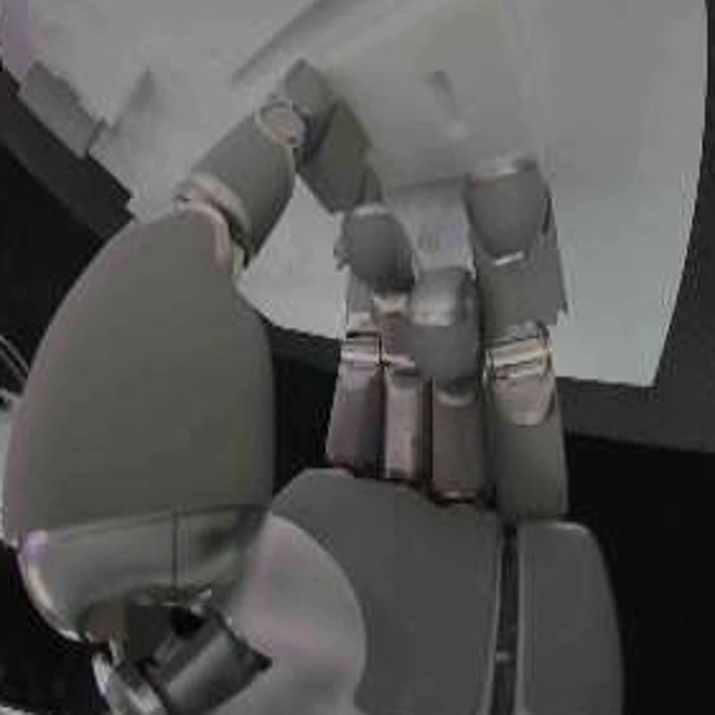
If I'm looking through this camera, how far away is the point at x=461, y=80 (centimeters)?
8.2 centimeters
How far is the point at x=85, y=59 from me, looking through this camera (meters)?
0.110 meters
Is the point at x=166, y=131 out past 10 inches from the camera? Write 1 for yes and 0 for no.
0
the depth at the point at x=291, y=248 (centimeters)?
22.5 centimeters
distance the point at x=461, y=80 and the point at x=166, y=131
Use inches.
6.7 inches
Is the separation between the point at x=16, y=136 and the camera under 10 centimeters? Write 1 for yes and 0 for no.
0
